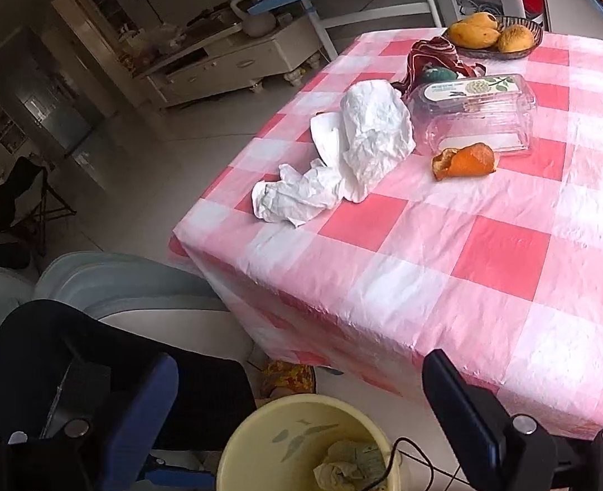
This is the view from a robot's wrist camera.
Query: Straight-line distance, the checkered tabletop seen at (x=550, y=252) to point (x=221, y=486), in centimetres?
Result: 38.9
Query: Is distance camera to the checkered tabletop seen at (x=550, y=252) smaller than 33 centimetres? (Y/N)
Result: Y
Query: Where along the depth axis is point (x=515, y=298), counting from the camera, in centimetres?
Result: 17.4
